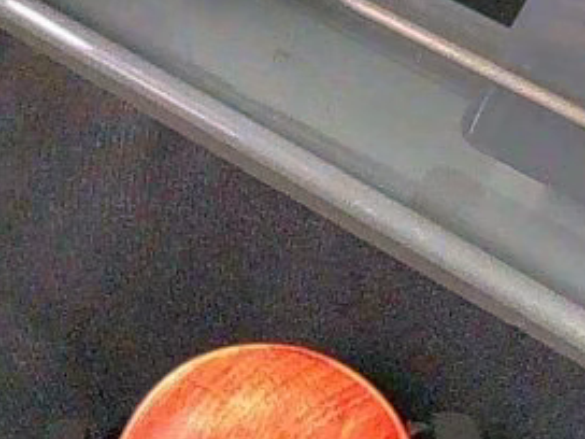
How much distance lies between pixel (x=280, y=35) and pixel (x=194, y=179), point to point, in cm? 4.6 centimetres
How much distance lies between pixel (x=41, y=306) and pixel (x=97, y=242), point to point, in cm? 2.0 centimetres
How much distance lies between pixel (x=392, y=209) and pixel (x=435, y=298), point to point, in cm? 2.6 centimetres
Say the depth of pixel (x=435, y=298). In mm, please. 207 millimetres
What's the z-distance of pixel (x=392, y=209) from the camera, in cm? 19.5 centimetres
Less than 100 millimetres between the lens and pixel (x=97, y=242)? no
